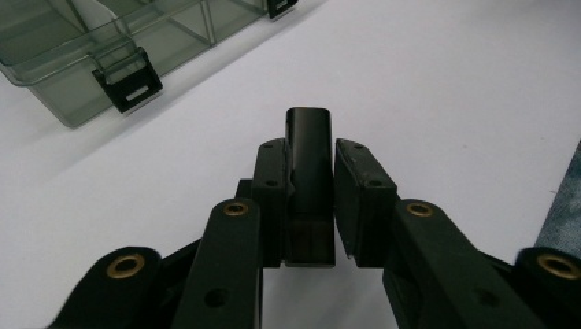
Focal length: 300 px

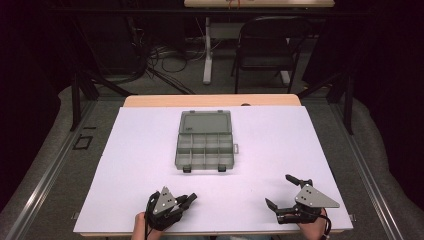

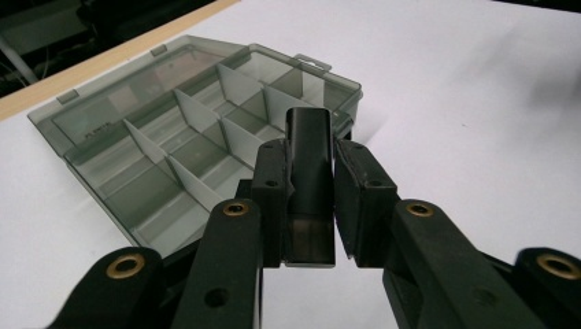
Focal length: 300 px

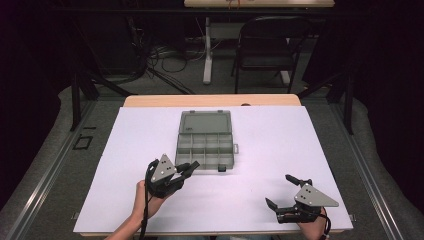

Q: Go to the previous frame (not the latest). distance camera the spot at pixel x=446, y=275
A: 0.053 meters
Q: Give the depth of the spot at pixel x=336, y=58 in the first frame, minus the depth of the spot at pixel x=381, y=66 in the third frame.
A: -0.145 meters
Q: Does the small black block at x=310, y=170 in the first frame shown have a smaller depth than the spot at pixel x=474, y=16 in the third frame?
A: yes
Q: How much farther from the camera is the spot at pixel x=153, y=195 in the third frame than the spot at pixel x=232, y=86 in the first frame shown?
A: 0.041 meters
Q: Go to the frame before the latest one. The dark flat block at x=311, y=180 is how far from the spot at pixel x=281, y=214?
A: 0.021 meters
